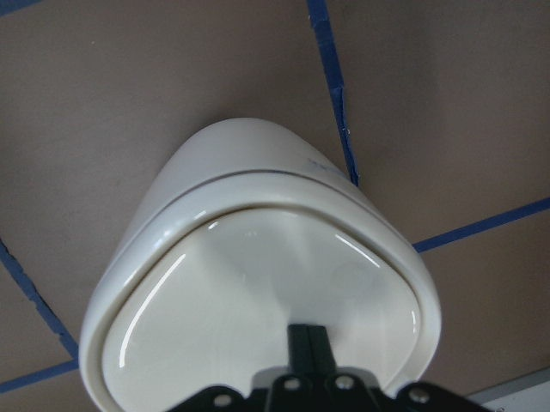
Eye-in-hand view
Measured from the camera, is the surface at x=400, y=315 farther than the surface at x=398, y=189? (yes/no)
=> No
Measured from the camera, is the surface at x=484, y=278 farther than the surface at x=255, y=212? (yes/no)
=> Yes
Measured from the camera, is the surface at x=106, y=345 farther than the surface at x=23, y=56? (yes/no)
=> No
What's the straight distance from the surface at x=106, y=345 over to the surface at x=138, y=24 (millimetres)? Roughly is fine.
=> 168 mm
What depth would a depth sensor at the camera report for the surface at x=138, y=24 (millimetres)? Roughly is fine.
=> 217 mm
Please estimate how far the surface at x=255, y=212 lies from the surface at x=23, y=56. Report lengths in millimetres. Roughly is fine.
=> 181 mm
